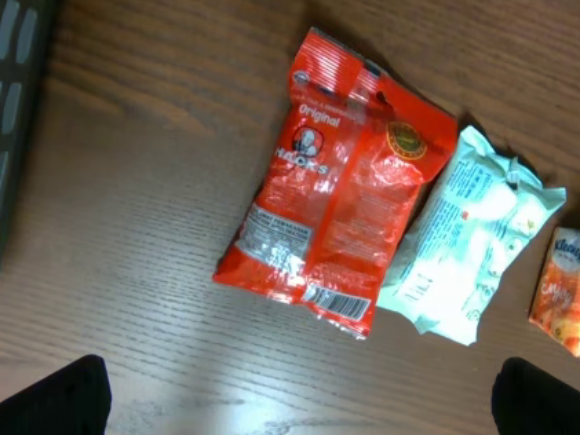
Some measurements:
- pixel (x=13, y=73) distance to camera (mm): 218
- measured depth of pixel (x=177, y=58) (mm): 276
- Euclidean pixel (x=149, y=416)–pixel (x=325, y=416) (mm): 131
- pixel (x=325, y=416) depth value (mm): 336
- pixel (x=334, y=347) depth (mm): 324
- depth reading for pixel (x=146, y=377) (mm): 321
